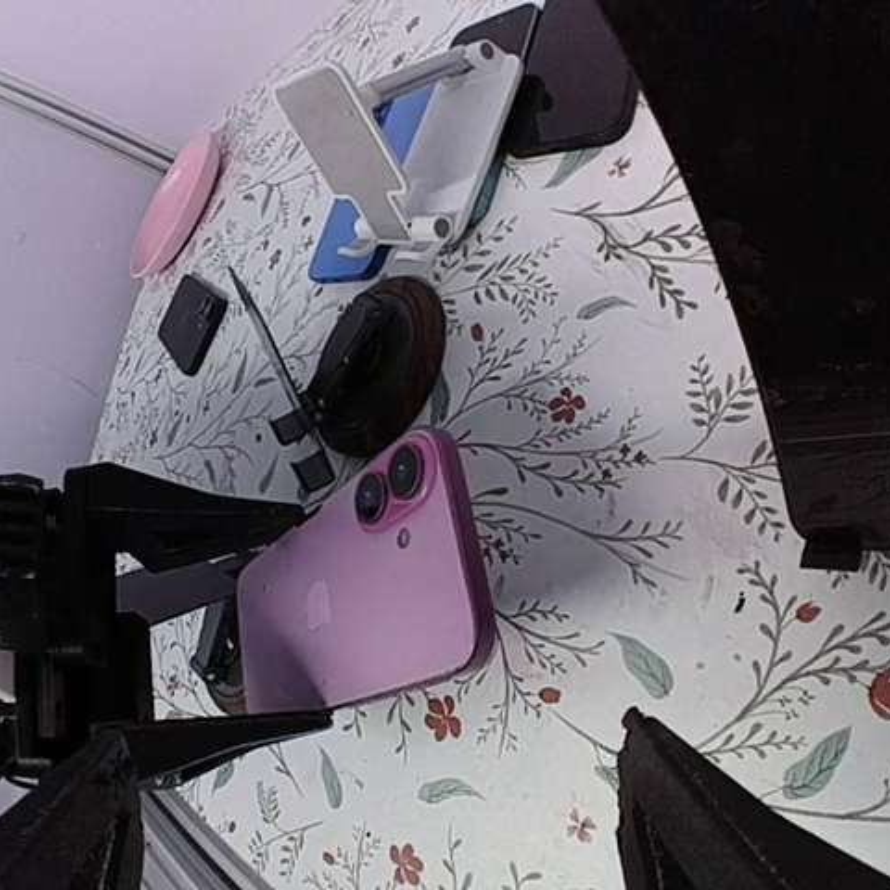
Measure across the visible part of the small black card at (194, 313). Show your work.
Actual span ~ 7.6 cm
Edges: (173, 361), (209, 283)
Apparent span = sqrt((209 - 173)**2 + (361 - 283)**2) = 86 px
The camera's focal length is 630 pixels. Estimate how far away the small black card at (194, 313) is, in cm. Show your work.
Depth = focal length * actual span / apparent span = 630 * 7.6 / 86 = 55.7 cm
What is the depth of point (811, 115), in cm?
7.1
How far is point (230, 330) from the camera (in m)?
0.48
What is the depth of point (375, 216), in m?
0.29
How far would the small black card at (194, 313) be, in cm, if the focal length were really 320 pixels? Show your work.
Depth = focal length * actual span / apparent span = 320 * 7.6 / 86 = 28.3 cm
